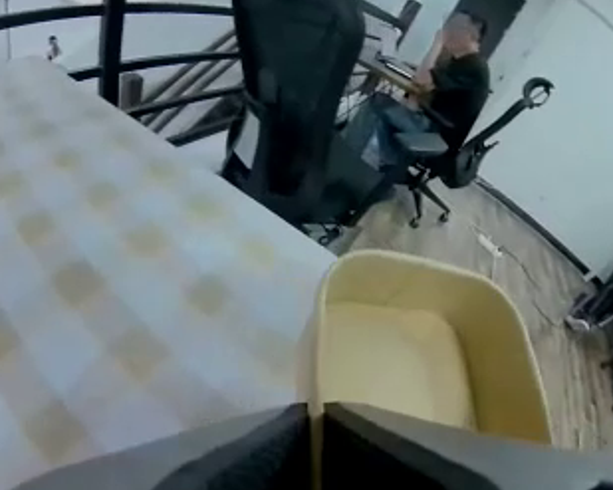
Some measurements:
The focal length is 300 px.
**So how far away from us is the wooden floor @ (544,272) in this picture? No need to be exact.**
236 centimeters

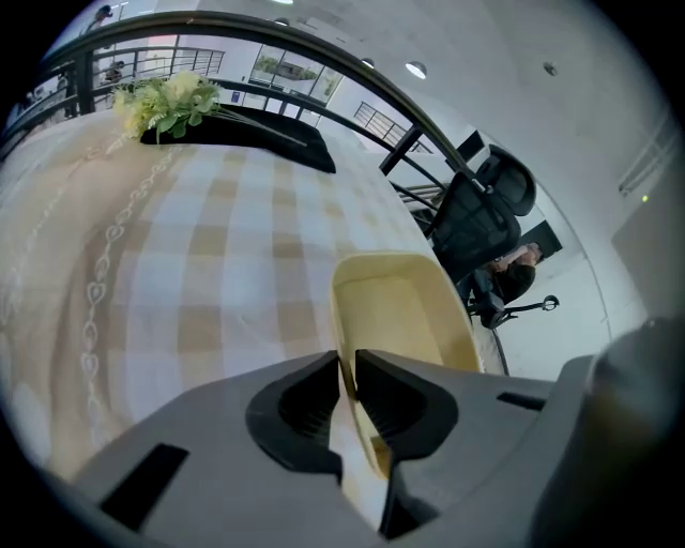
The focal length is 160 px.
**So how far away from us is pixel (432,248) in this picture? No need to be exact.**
78 centimeters

